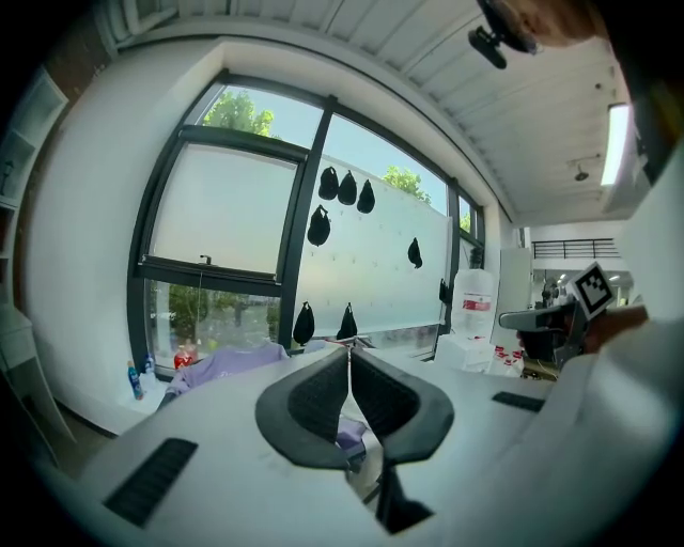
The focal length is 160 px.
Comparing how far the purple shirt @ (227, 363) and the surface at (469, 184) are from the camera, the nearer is the purple shirt @ (227, 363).
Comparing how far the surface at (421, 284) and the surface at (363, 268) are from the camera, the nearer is the surface at (363, 268).
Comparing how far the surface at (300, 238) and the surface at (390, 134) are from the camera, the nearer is the surface at (300, 238).
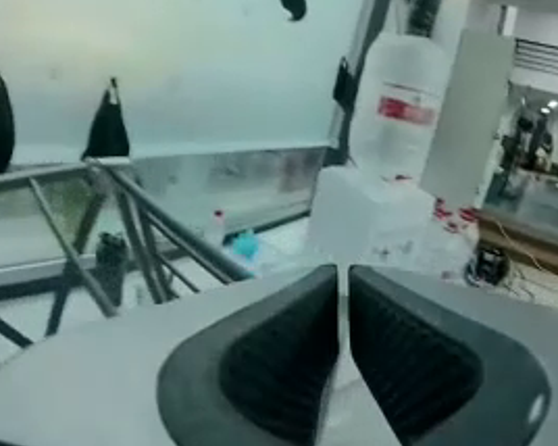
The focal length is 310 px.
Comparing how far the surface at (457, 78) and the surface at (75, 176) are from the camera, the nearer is the surface at (75, 176).
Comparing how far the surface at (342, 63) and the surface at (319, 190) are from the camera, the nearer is the surface at (319, 190).
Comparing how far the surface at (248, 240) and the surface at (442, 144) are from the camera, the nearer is the surface at (248, 240).
